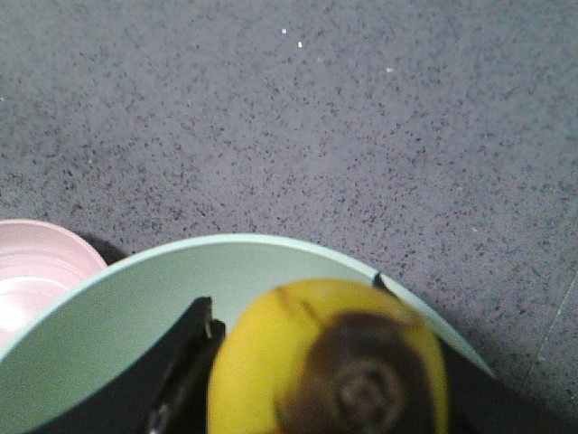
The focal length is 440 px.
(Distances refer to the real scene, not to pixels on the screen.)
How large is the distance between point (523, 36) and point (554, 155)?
0.10 metres

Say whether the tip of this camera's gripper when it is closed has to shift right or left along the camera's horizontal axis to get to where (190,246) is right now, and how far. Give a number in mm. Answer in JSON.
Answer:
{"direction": "left", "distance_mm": 40}

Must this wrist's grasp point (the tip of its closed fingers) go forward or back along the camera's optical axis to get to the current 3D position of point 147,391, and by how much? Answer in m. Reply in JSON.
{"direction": "back", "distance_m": 0.038}

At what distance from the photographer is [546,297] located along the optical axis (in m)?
0.23

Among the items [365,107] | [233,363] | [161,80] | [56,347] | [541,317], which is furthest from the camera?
[161,80]

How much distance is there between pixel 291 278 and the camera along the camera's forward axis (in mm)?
179

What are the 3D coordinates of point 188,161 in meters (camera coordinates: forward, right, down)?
(0.314, -0.069, -0.032)

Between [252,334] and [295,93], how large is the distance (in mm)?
277

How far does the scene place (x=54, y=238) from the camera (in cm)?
27.4

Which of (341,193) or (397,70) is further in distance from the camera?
(397,70)

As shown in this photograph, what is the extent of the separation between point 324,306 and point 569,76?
305 millimetres

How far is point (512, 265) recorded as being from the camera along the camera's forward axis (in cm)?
24.3

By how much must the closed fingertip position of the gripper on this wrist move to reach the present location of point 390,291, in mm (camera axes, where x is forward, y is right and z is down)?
(19, 29, -6)

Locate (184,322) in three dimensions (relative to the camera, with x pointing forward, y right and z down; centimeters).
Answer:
(10.6, -2.4, 2.8)

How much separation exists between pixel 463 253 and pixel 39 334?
0.687 feet

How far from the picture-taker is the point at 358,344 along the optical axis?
0.07 meters

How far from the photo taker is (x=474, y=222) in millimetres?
258

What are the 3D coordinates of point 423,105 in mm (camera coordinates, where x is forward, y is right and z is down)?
(304, 93, -69)

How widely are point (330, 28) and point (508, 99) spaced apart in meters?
0.14

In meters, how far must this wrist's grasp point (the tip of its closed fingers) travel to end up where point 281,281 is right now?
0.07

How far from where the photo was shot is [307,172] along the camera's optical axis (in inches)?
11.56

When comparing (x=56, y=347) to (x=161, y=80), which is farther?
(x=161, y=80)

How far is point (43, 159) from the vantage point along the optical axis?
13.34 inches

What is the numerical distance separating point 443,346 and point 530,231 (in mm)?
201

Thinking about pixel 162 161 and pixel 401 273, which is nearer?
pixel 401 273

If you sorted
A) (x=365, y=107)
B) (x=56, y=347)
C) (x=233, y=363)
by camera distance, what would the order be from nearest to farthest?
(x=233, y=363) < (x=56, y=347) < (x=365, y=107)

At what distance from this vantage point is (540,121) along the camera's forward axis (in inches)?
11.14
